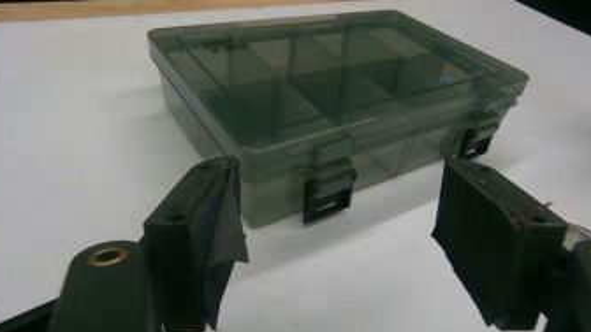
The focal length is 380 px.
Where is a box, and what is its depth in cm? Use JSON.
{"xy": [340, 99], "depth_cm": 23.7}
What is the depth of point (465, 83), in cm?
22.4
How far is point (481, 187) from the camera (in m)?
0.090
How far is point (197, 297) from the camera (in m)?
0.080
